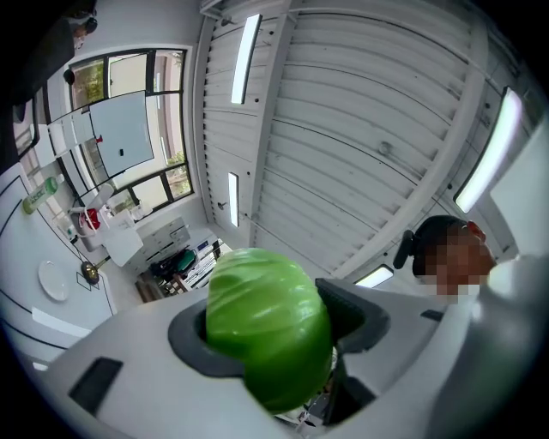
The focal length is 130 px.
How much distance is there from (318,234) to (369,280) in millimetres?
984

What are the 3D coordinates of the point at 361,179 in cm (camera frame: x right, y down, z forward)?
(93.3, -44.2, 124.2)

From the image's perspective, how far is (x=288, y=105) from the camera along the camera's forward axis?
1231 millimetres

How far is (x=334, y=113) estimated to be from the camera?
1.048m

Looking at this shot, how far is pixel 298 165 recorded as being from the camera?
5.246ft

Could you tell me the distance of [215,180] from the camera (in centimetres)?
293.2

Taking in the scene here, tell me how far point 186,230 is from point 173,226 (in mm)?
399

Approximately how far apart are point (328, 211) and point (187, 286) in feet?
13.715

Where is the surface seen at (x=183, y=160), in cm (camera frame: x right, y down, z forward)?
(-233.3, -147.7, 266.0)

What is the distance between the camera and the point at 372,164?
3.590 ft

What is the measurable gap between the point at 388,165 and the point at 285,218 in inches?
64.82

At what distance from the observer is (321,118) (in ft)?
3.759

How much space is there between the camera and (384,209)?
1.229 m

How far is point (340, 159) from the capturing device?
1.268 m

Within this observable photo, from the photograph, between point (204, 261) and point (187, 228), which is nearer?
point (187, 228)

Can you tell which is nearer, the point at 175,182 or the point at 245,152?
the point at 245,152

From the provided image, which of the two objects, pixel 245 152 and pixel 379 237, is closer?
pixel 379 237
